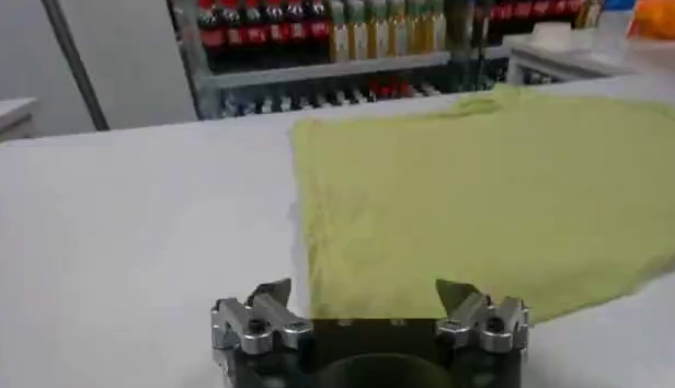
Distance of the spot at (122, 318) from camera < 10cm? no
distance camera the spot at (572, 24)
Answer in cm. 138.5cm
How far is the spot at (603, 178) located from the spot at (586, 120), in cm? 18.2cm
